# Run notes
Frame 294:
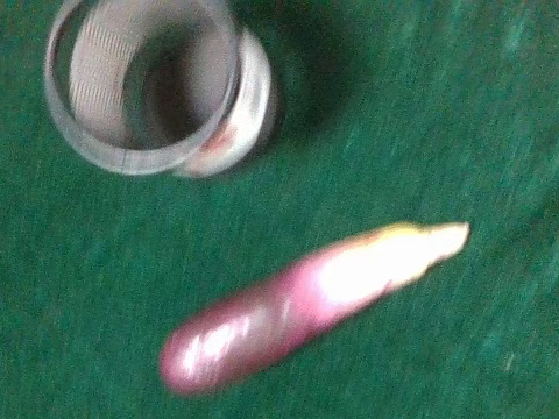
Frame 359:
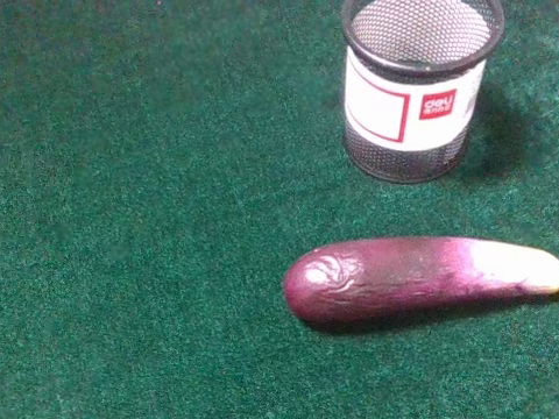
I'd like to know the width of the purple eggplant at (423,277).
That'd be about 0.038 meters.

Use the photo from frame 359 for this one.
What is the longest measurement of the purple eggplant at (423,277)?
That's around 0.153 meters.

